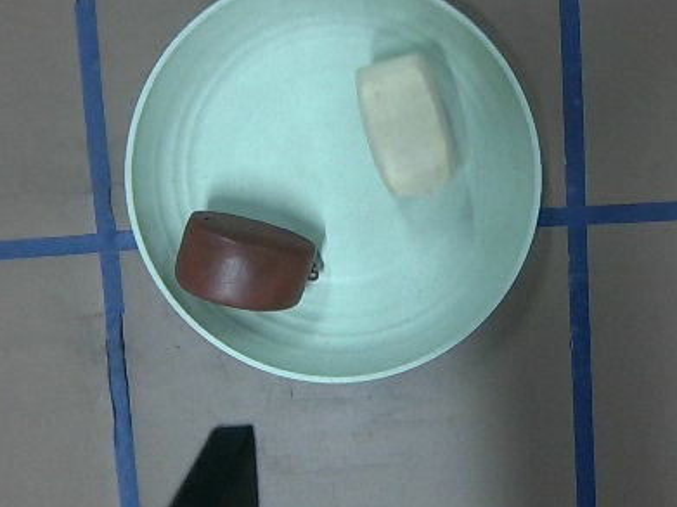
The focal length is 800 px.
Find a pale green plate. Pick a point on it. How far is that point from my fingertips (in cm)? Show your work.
Where the fingertips would meet: at (496, 440), depth ~ 16.0 cm
Pale green plate: at (246, 120), depth ~ 40.5 cm
Ahead = object depth - fingertip depth = 40.5 - 16.0 = 24.5 cm
Right of the fingertips ~ -10.8 cm
Down from the fingertips ~ -7.3 cm
Distance = sqrt(ahead**2 + right**2 + down**2) = sqrt(24.5**2 + (-10.8)**2 + (-7.3)**2) = 27.8 cm
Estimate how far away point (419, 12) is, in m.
0.387
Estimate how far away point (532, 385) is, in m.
0.422
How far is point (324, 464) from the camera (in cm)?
42.6
